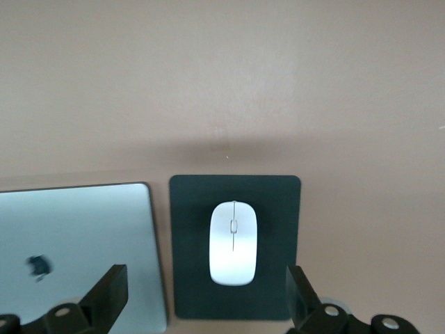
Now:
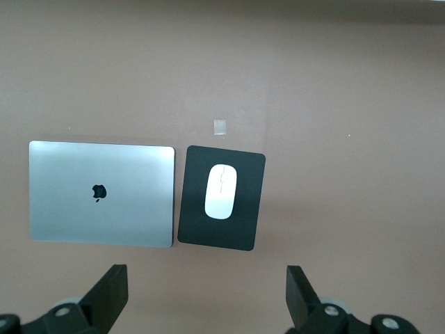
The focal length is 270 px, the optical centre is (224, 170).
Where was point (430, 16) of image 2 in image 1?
out of view
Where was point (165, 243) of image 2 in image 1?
[157, 326]
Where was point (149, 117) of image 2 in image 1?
[96, 137]
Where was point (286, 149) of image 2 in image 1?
[335, 163]
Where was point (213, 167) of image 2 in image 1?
[216, 208]
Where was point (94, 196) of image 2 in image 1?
[34, 273]
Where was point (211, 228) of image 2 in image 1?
[226, 298]
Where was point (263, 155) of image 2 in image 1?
[296, 178]
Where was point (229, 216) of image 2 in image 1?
[251, 279]
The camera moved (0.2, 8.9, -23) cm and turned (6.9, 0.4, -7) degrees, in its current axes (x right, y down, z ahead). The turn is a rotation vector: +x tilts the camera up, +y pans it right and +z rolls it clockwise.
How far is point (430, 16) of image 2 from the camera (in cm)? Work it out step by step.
Match in image 1: out of view, so can't triangulate
Depth by eye ≈ 52.9 cm
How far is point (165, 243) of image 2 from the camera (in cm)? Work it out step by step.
Match in image 1: (157, 326)
Lens distortion: small
With the camera's turn undone = (157, 326) rotated by (-6.9, -0.4, 7) degrees = (127, 363)
Shift in y = 363 - 243 = 120 px
Pixels from centre = 363 - 170 = 193 px
Depth = (focal length × move down - pixels from centre × move ahead) / shift = (270 × 8.9 - 193 × (-23)) / 120 = (2403 - (-4439)) / 120 = 6842 / 120 = 57.0 cm
